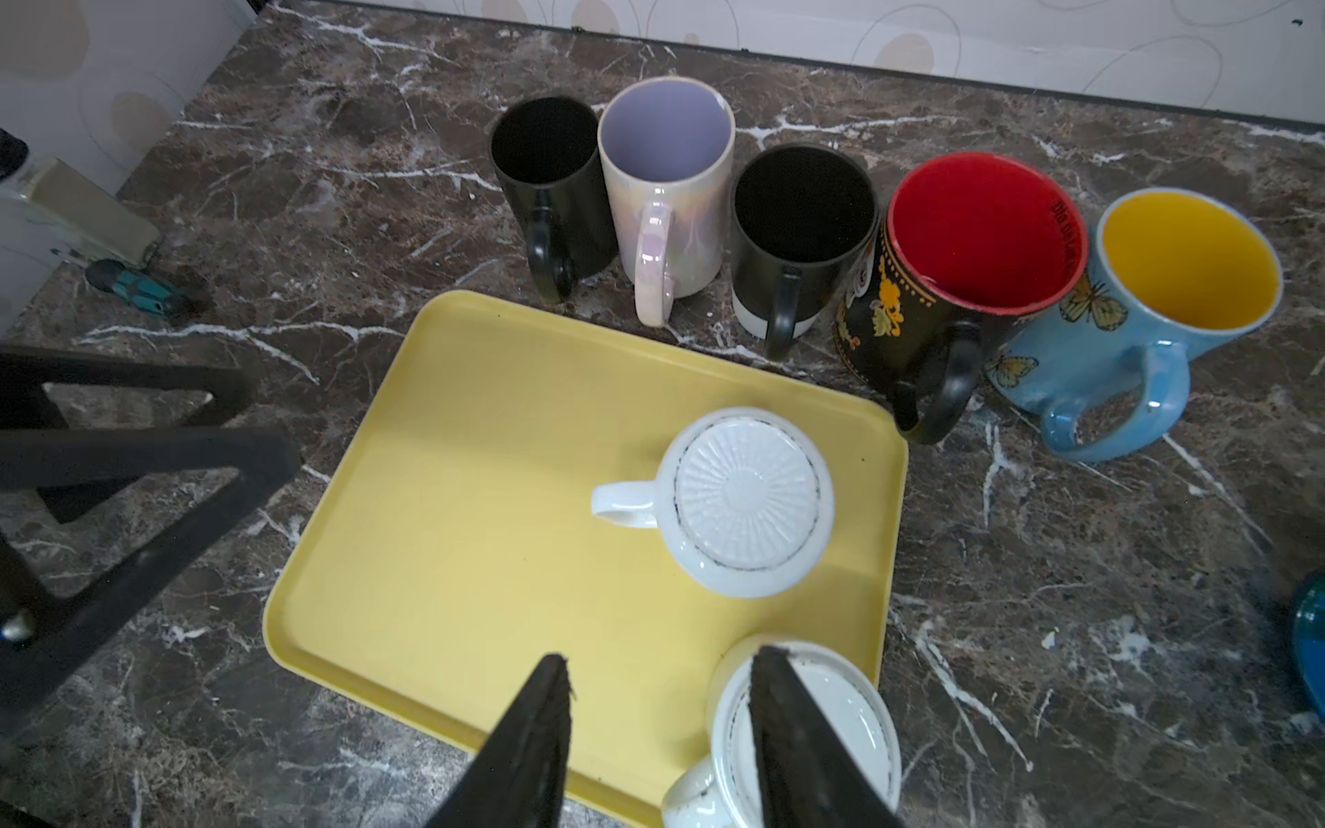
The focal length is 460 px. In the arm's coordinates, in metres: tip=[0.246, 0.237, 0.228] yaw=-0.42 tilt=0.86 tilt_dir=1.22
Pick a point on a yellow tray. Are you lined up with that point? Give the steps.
Yellow tray: pixel (457, 570)
Where the gripper would land if it went straight down: (686, 633)
Error right in the image ≈ -0.155 m
Error up in the image ≈ 0.037 m
Image right, in the arm's axes = (cos(yaw), sin(yaw)) = (cos(-0.42), sin(-0.42)) = (0.913, -0.408)
Image up, in the arm's axes = (-sin(yaw), cos(yaw)) = (0.408, 0.913)
Move = error right × image right + error up × image up = -0.155 × (0.913, -0.408) + 0.037 × (0.408, 0.913) = (-0.126, 0.097) m
New position = tip + move = (0.246, 0.237) + (-0.126, 0.097) = (0.120, 0.334) m
Length of the move = √((-0.126)² + 0.097²) = 0.159 m
Lined up (within 0.02 m)? 0.159 ≥ 0.02, so no
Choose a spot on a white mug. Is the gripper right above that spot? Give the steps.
White mug: pixel (669, 122)
Where the gripper would land if it went straight down: (686, 633)
Error right in the image ≈ -0.001 m
Error up in the image ≈ 0.303 m
Image right, in the arm's axes = (cos(yaw), sin(yaw)) = (cos(-0.42), sin(-0.42)) = (0.913, -0.408)
Image up, in the arm's axes = (-sin(yaw), cos(yaw)) = (0.408, 0.913)
Move = error right × image right + error up × image up = -0.001 × (0.913, -0.408) + 0.303 × (0.408, 0.913) = (0.123, 0.277) m
New position = tip + move = (0.246, 0.237) + (0.123, 0.277) = (0.369, 0.514) m
Length of the move = √(0.123² + 0.277²) = 0.303 m
Lined up (within 0.02 m)? 0.303 ≥ 0.02, so no
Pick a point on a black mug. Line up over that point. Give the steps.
Black mug: pixel (545, 133)
Where the gripper would land if it went straight down: (686, 633)
Error right in the image ≈ -0.094 m
Error up in the image ≈ 0.323 m
Image right, in the arm's axes = (cos(yaw), sin(yaw)) = (cos(-0.42), sin(-0.42)) = (0.913, -0.408)
Image up, in the arm's axes = (-sin(yaw), cos(yaw)) = (0.408, 0.913)
Move = error right × image right + error up × image up = -0.094 × (0.913, -0.408) + 0.323 × (0.408, 0.913) = (0.046, 0.333) m
New position = tip + move = (0.246, 0.237) + (0.046, 0.333) = (0.292, 0.570) m
Length of the move = √(0.046² + 0.333²) = 0.336 m
Already lined up (within 0.02 m)? 0.336 ≥ 0.02, so no
